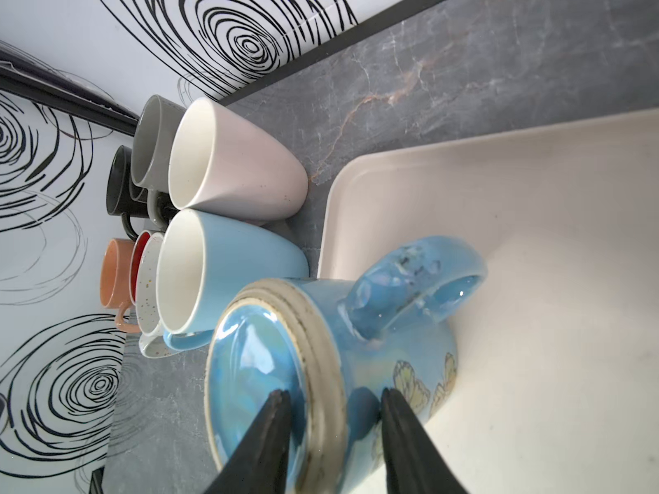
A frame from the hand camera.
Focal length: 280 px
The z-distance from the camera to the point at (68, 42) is 426 mm.
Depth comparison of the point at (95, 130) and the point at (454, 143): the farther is the point at (95, 130).
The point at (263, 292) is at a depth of 110 mm.
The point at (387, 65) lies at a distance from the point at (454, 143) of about 100 mm.
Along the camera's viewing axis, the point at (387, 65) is 224 mm out.
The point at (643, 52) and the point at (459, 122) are 82 mm apart.
